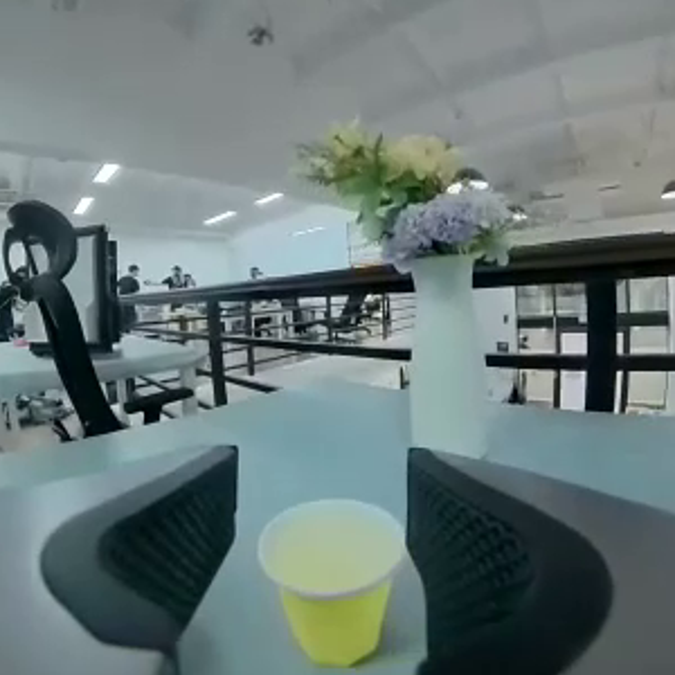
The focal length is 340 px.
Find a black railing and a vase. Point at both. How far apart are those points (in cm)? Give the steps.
Black railing: at (601, 264), depth ≈ 53.0 cm
Vase: at (446, 408), depth ≈ 36.6 cm
Gap in the image plane ≈ 42.0 cm
Depth gap = 53.0 - 36.6 = 16.4 cm
Distance = sqrt(gap in the image plane^2 + depth gap^2) = sqrt(42.0^2 + 16.4^2) = 45.1 cm
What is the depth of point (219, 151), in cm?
318.7
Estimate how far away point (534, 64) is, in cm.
316.8
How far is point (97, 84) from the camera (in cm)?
226.9
